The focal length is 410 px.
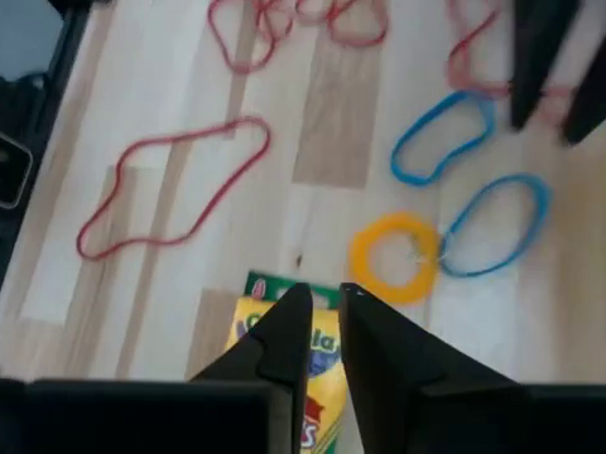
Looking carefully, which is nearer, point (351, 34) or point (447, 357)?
point (447, 357)

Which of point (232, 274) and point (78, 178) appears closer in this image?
point (232, 274)

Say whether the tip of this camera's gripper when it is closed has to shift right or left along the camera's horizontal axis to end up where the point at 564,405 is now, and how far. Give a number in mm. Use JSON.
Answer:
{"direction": "right", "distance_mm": 16}

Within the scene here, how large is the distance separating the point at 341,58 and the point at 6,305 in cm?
28.1

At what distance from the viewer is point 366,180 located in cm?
25.6

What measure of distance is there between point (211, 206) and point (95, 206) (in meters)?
0.084

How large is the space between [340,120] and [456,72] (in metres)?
0.081

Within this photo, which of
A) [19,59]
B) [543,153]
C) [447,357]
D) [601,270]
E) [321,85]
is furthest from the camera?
[19,59]

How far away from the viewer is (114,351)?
0.246 meters

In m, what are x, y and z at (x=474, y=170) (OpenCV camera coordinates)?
(0.102, -0.034, 0.250)

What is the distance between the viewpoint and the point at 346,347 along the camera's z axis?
9.4cm

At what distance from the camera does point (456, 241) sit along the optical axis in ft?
0.788

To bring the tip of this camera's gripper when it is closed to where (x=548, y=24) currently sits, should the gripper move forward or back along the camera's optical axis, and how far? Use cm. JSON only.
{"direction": "forward", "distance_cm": 4.1}

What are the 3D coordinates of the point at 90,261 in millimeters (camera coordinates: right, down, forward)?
(-141, 23, 264)

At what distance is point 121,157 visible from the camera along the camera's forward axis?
28.1 cm

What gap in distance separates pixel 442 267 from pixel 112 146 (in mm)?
235

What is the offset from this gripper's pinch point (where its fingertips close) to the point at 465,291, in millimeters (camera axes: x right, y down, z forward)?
(85, 17, 123)

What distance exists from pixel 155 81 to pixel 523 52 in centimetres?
23.9

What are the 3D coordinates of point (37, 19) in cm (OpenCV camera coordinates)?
(-24.2, -18.9, 35.9)

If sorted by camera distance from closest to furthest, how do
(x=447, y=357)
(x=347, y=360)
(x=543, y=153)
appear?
(x=447, y=357)
(x=347, y=360)
(x=543, y=153)

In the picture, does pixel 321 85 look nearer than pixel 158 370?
No

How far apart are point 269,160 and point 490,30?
0.554 feet

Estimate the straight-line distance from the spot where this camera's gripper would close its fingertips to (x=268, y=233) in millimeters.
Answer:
148

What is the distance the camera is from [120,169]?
10.99 inches

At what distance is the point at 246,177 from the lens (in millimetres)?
266

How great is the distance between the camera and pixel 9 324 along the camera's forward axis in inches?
10.18

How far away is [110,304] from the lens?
0.254 metres
